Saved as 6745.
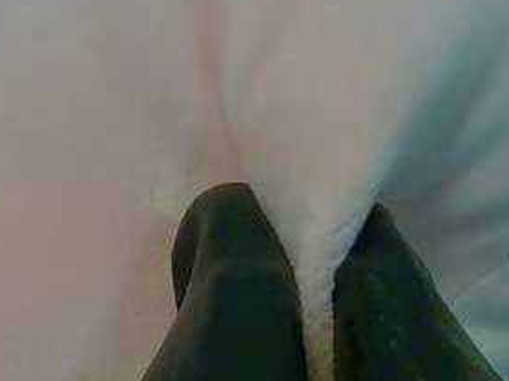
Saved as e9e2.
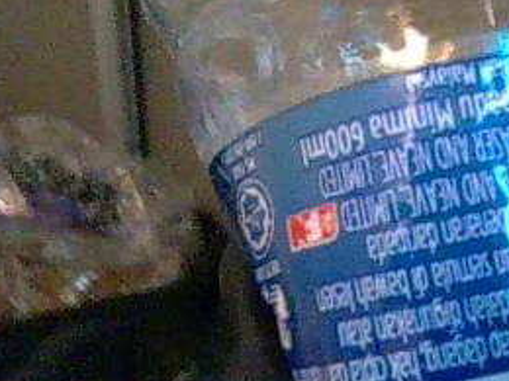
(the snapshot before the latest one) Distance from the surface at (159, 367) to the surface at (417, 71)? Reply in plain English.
5.1 cm
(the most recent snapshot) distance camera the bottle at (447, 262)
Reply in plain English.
Close to 6.1 cm.
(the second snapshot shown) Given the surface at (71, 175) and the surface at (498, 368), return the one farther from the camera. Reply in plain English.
That's the surface at (71, 175).
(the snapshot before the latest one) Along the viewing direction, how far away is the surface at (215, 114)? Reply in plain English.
Around 10.7 cm.
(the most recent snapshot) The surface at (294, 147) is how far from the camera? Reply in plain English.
That's 6.7 cm.
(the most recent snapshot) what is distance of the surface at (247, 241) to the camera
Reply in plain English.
The surface at (247, 241) sits about 7.3 cm away.
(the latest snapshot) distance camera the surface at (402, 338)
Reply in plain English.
6.2 cm or so.
